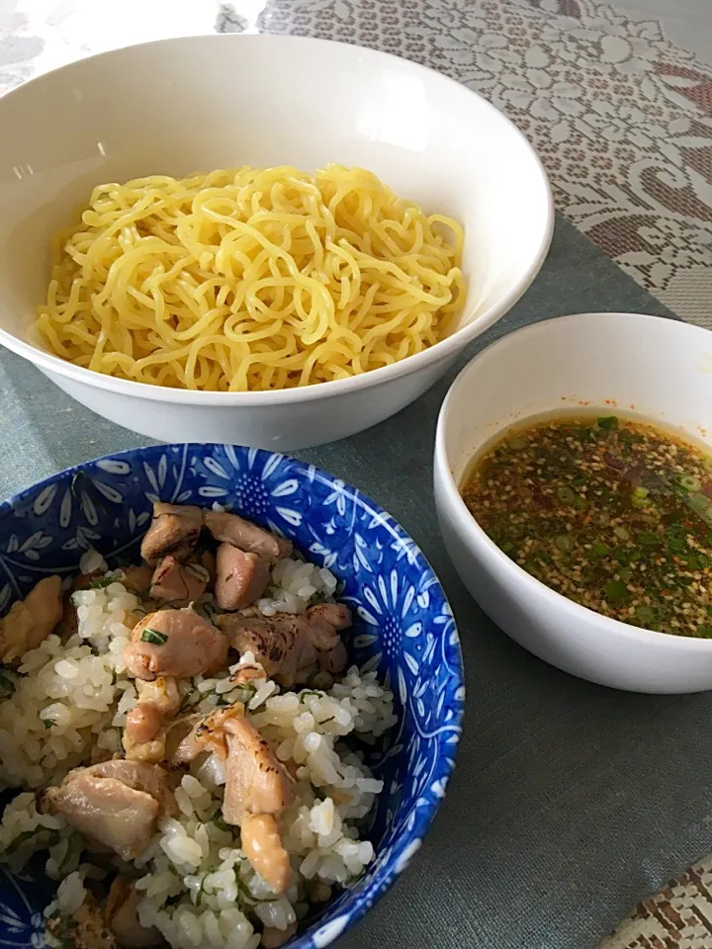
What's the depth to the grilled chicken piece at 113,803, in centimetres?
34.2 cm or so.

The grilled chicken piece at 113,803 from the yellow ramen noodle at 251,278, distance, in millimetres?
Just about 209 mm.

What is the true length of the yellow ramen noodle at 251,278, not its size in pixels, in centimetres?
It's about 15.7 cm long.

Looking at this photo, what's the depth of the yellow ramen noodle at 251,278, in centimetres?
It's 46.8 cm away.

